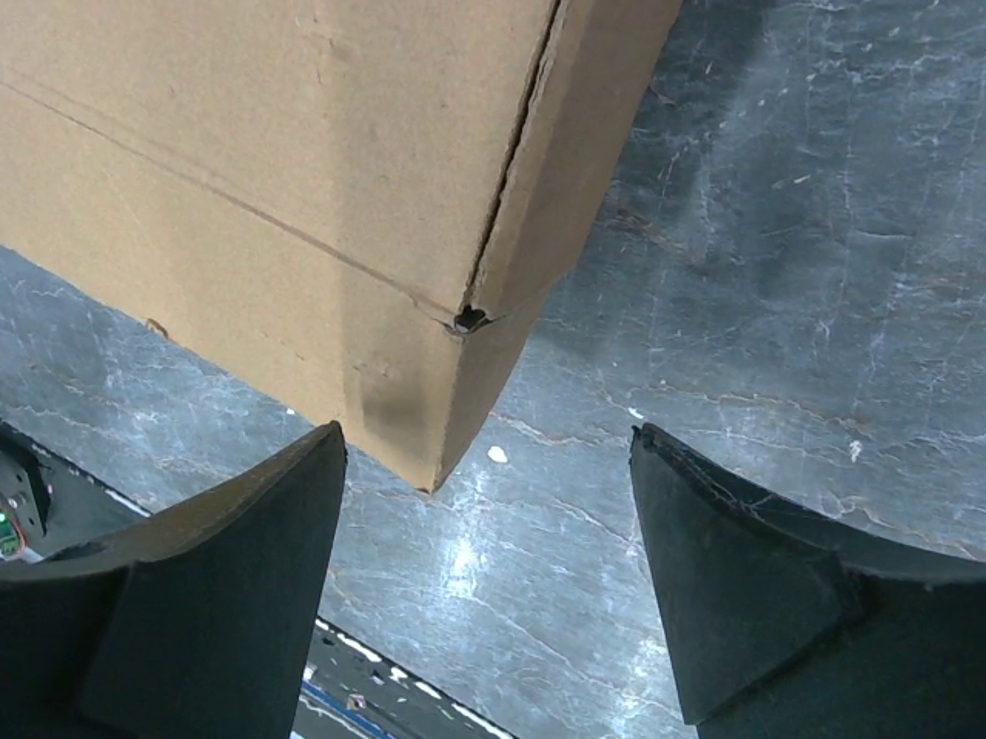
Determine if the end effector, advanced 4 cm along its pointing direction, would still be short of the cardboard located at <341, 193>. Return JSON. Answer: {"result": false}
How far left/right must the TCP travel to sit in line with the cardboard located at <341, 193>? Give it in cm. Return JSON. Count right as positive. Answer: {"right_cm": -2.9}
